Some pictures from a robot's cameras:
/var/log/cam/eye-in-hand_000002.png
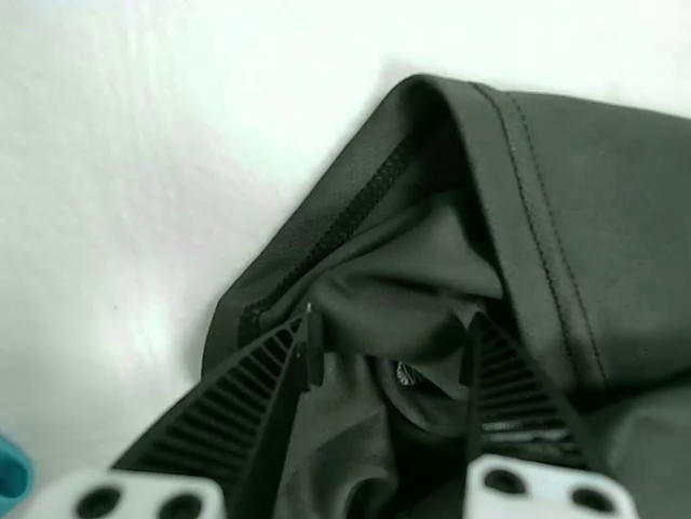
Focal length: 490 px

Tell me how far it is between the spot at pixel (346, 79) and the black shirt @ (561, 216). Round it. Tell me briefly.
Estimated: 6 cm.
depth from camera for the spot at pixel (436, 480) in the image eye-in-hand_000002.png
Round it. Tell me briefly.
Depth: 15 cm.
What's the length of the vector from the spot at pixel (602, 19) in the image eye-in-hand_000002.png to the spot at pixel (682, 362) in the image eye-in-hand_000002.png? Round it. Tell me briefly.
approx 9 cm
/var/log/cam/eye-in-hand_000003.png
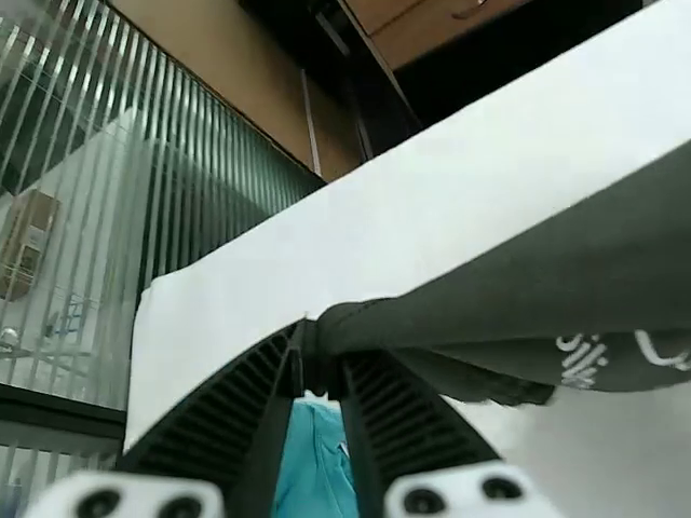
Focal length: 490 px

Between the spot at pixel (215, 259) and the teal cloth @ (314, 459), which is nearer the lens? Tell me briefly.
The teal cloth @ (314, 459), I think.
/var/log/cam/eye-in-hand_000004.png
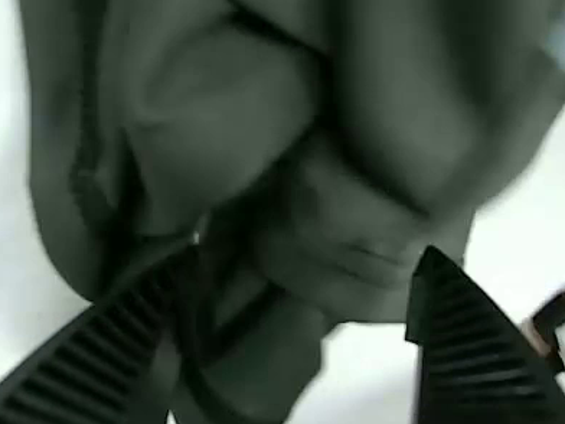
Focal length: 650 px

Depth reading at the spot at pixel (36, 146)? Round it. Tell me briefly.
About 13 cm.
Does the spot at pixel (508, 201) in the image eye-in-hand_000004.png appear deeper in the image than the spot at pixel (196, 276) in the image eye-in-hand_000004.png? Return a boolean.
true
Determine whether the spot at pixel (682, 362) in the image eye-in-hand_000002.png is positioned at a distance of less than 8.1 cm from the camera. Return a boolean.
false
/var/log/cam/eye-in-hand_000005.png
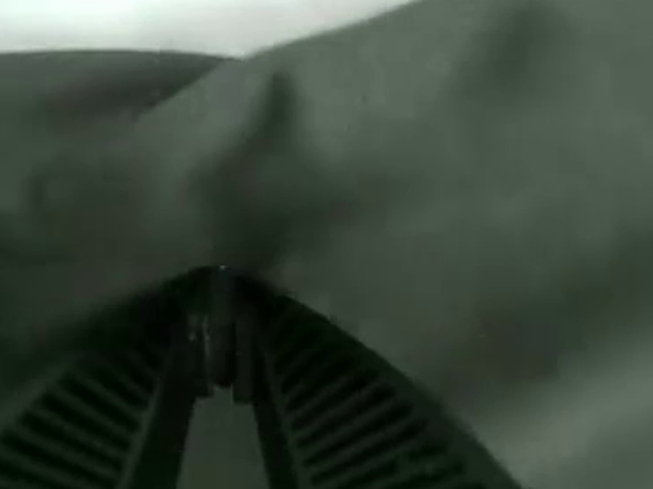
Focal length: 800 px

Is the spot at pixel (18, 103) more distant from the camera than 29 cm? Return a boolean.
false
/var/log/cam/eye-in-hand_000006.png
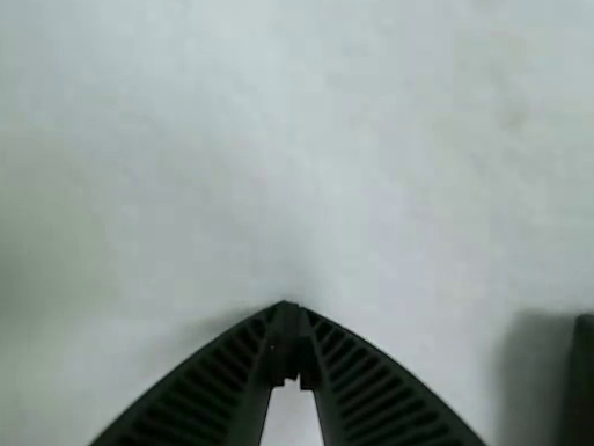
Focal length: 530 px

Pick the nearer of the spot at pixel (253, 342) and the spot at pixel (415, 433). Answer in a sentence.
The spot at pixel (415, 433) is the nearer one.
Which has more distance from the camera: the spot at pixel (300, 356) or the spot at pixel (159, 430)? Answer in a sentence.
The spot at pixel (300, 356) is the more distant one.
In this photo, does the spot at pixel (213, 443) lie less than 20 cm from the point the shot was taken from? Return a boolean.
true
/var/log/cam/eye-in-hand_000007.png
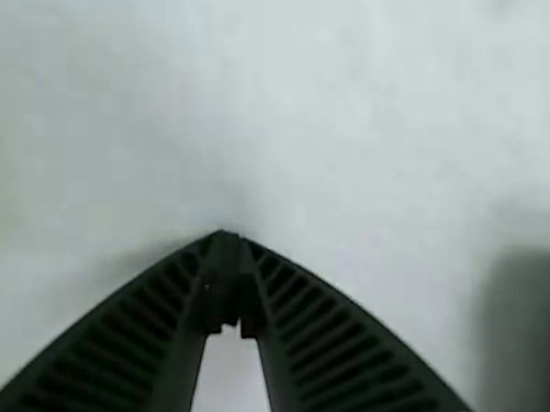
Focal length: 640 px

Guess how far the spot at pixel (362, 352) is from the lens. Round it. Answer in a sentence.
The depth is 10 cm.
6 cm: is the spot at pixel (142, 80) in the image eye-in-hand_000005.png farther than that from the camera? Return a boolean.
true
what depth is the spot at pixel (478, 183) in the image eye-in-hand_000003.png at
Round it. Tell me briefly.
45 cm or so.
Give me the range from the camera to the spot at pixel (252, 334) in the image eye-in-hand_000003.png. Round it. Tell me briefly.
About 50 cm.
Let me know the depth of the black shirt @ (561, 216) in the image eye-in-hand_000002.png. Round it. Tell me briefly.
Looks like 11 cm.
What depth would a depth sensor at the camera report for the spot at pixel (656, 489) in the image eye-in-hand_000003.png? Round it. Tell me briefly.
Roughly 30 cm from the viewpoint.
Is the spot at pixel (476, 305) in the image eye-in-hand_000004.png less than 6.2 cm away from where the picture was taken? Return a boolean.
false
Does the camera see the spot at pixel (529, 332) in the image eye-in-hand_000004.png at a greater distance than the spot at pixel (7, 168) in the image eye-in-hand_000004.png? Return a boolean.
true
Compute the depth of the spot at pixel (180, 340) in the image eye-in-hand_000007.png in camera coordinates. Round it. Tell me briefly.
10 cm, roughly.
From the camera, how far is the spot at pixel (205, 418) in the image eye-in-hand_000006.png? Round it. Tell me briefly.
Roughly 9 cm.
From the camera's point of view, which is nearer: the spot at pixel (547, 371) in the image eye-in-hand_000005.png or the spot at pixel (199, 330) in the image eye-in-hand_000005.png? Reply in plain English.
Should be the spot at pixel (199, 330) in the image eye-in-hand_000005.png.
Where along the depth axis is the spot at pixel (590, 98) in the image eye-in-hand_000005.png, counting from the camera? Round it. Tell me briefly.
Close to 13 cm.
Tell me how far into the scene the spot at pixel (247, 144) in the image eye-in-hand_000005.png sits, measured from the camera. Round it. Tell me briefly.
Somewhere near 13 cm.
